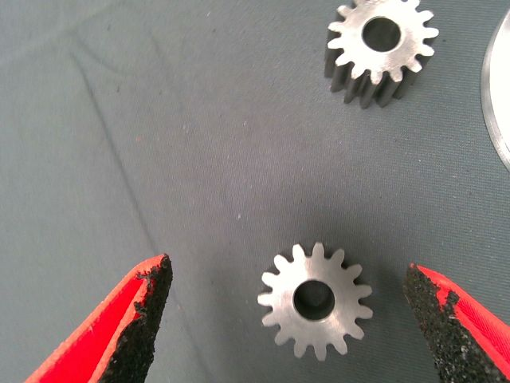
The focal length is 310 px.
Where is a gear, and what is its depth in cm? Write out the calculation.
Location: (315, 323)
Edge pixels: (312, 254), (319, 359)
Size in pixels = √((319 − 312)² + (359 − 254)²) = 105 px
Actual size ≈ 3.8 cm
Distance from the camera = focal length × actual size ÷ size in pixels = 310 × 3.8 ÷ 105 = 11.2 cm
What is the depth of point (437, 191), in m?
0.13
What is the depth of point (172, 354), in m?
0.14
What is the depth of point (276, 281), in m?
0.12
